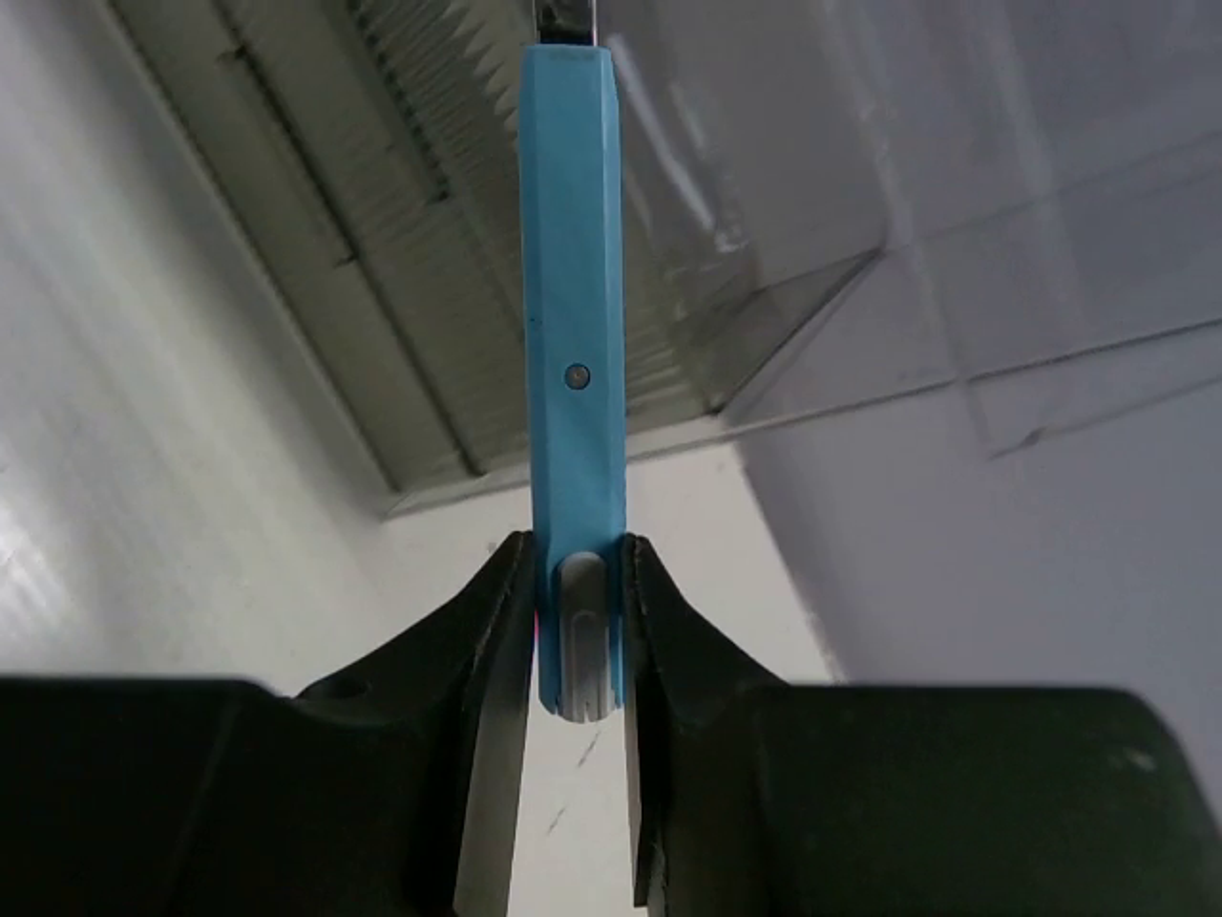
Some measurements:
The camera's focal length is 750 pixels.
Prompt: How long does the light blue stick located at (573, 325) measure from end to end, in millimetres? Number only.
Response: 121

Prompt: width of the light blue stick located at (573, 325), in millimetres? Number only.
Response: 18

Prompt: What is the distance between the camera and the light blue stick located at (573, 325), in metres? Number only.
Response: 0.132

